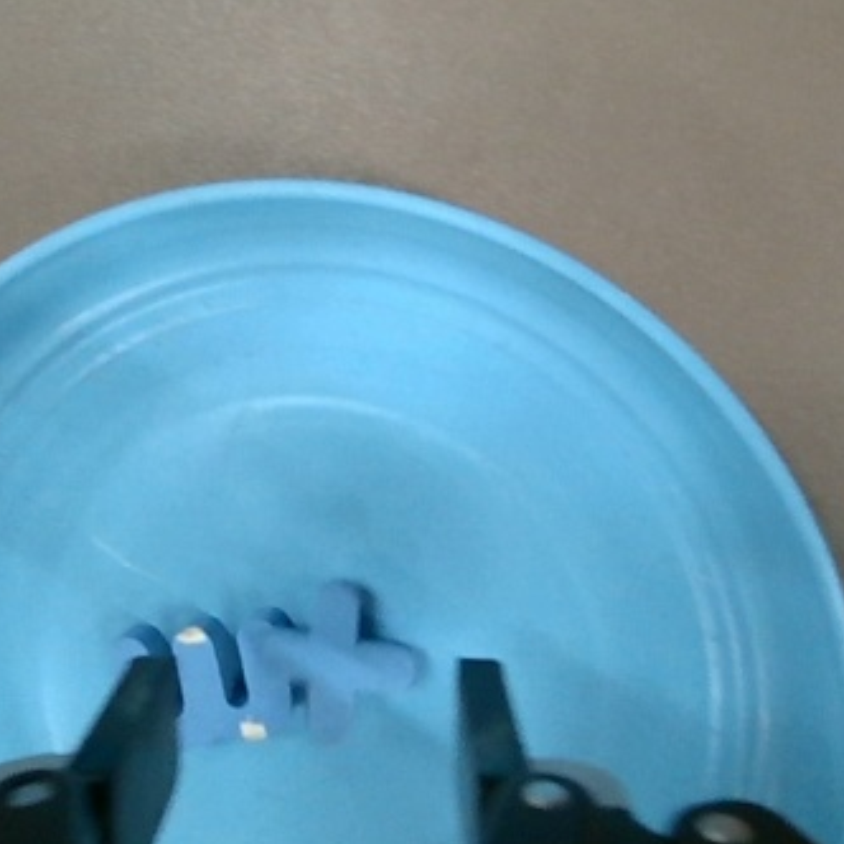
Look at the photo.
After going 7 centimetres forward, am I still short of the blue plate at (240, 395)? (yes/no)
No
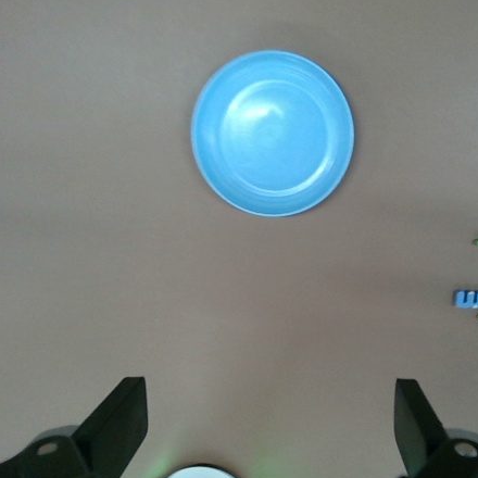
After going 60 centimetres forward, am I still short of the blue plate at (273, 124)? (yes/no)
No
